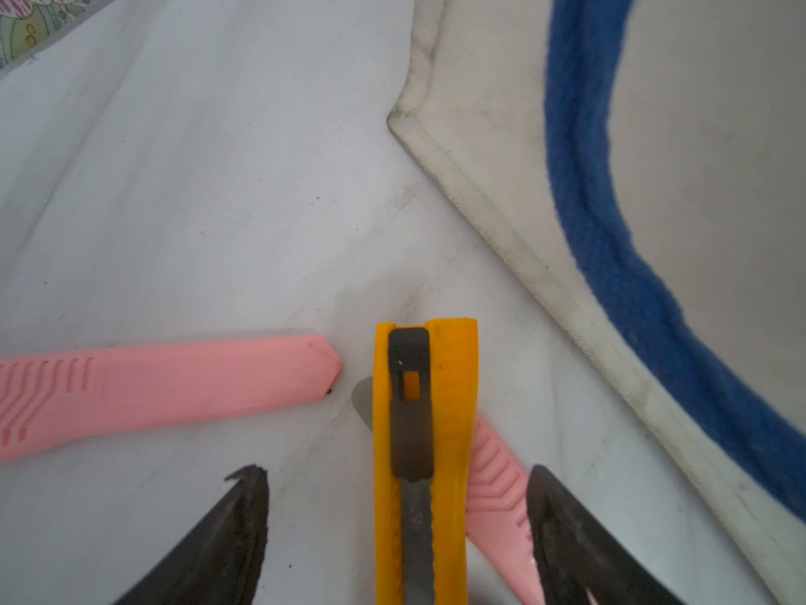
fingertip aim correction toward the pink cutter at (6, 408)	left 13 cm and up 0 cm
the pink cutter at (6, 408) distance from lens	12 cm
